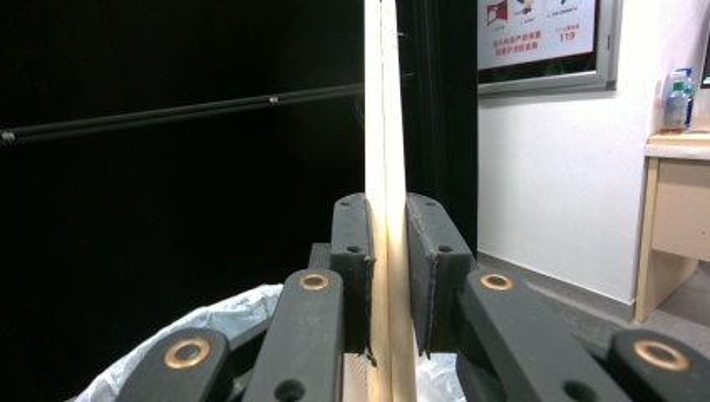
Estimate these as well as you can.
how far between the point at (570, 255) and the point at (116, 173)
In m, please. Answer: That's roughly 1.79 m.
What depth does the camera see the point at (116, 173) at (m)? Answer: The point at (116, 173) sits about 1.11 m away.
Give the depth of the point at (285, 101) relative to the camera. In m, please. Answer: Maybe 1.34 m.
